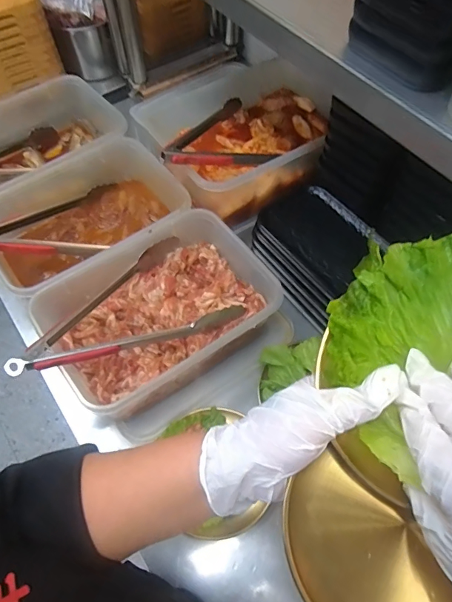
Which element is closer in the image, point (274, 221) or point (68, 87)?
point (274, 221)

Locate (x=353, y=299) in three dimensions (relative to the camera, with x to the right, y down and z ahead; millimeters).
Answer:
(90, 0, 297)

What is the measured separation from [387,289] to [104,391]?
403 millimetres

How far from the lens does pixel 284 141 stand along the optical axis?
0.809m

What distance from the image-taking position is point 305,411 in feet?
0.873

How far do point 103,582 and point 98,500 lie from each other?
51mm

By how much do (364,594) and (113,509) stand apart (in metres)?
0.177

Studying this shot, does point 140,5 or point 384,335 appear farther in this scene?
point 140,5

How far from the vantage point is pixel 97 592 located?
0.814 feet

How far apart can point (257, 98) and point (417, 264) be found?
69.0 cm

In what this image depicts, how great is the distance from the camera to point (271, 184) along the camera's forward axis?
73.6 centimetres

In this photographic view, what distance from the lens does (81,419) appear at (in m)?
0.639

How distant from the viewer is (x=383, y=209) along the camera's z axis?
61.8cm

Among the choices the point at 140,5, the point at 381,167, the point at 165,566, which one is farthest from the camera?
the point at 140,5

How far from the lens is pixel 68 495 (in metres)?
0.307

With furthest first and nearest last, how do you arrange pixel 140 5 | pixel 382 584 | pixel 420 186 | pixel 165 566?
pixel 140 5, pixel 420 186, pixel 165 566, pixel 382 584

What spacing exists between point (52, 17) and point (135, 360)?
0.799 m

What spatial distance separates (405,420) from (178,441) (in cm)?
15.3

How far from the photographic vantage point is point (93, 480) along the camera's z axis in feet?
0.937

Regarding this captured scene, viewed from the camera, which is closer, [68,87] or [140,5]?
[68,87]

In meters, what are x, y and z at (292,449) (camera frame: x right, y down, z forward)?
(0.042, 0.094, 0.257)

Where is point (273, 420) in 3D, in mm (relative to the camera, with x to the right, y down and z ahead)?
(31, 79, 269)

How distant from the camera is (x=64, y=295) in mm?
614
